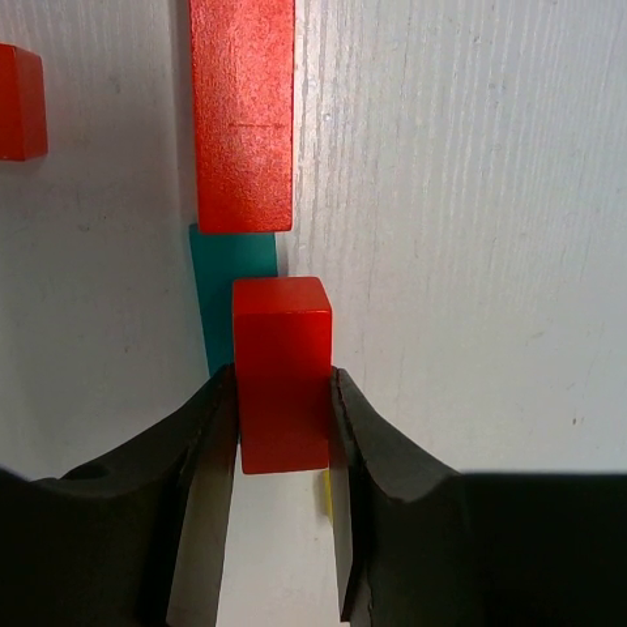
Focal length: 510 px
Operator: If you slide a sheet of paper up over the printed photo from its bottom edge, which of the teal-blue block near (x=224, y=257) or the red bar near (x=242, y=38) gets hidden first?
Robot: the teal-blue block
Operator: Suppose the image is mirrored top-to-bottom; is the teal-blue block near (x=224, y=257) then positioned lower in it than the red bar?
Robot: no
